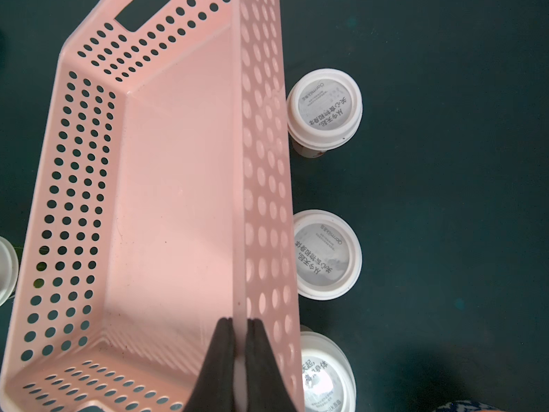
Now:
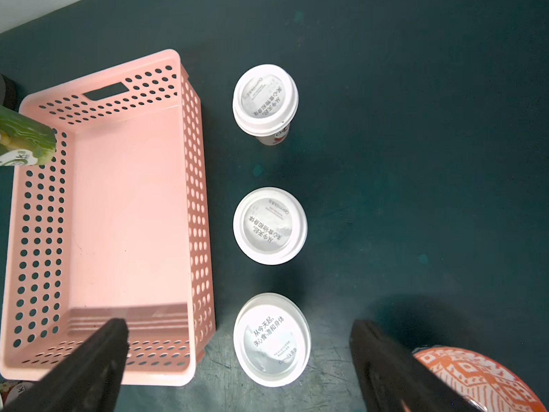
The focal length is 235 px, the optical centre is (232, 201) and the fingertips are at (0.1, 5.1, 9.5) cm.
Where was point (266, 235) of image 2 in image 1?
[312, 265]
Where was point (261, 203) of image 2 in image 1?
[312, 228]
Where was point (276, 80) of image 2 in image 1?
[342, 89]
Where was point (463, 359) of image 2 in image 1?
out of view
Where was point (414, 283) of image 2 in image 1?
[448, 329]
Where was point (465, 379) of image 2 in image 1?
out of view
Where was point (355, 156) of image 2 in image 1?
[399, 185]
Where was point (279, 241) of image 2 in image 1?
[329, 275]
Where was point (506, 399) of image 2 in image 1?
out of view
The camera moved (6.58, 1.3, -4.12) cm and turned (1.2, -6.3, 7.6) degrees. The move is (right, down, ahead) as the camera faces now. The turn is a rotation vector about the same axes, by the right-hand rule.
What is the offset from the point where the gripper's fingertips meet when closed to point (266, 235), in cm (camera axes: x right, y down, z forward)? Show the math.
Match in image 1: (312, 265)
Lens distortion: small
With the camera's turn undone = (312, 265) rotated by (-1.2, 6.3, -7.6) degrees = (351, 260)
Disparity in x = 351 - 266 = 85 px
Pixels from centre = 351 - 232 = 119 px
Depth = (focal length × move right - pixels from centre × move ahead) / disparity = (235 × 6.58 - 119 × (-4.12)) / 85 = (1546.3 - (-490.28)) / 85 = 2036.58 / 85 = 24.0 cm
Right of the camera ≈ 3.5 cm
Down from the camera ≈ 3.3 cm
From the fingertips = (right, down, depth) - fingertips = (3.5, 3.3, 24.0) - (0.1, 5.1, 9.5) = (3.4, -1.8, 14.5) cm
Between the fingers? no
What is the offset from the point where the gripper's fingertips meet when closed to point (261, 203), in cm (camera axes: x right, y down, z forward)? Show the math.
Match in image 1: (312, 228)
Lens distortion: small
With the camera's turn undone = (312, 228) rotated by (-1.2, 6.3, -7.6) degrees = (346, 221)
Disparity in x = 346 - 261 = 85 px
Pixels from centre = 346 - 232 = 114 px
Depth = (focal length × move right - pixels from centre × move ahead) / disparity = (235 × 6.58 - 114 × (-4.12)) / 85 = (1546.3 - (-469.68)) / 85 = 2015.98 / 85 = 23.7 cm
Right of the camera = (x - centre x) × depth / focal length = (261 - 232) × 23.7 / 235 = 2.9 cm
Down from the camera = (y - centre y) × depth / focal length = (203 - 201) × 23.7 / 235 = 0.2 cm
From the fingertips = (right, down, depth) - fingertips = (2.9, 0.2, 23.7) - (0.1, 5.1, 9.5) = (2.8, -4.9, 14.2) cm
Between the fingers? no
